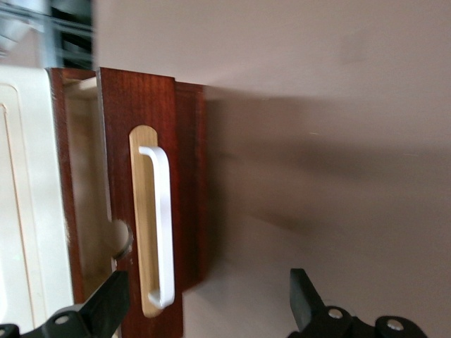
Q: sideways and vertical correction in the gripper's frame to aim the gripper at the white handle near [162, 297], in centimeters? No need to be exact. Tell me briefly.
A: Go 5 centimetres left and 9 centimetres down.
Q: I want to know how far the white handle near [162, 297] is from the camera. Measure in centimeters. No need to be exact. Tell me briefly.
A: The white handle near [162, 297] sits 28 centimetres from the camera.
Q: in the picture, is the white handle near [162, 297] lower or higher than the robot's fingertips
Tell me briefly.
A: The white handle near [162, 297] is lower in the picture.
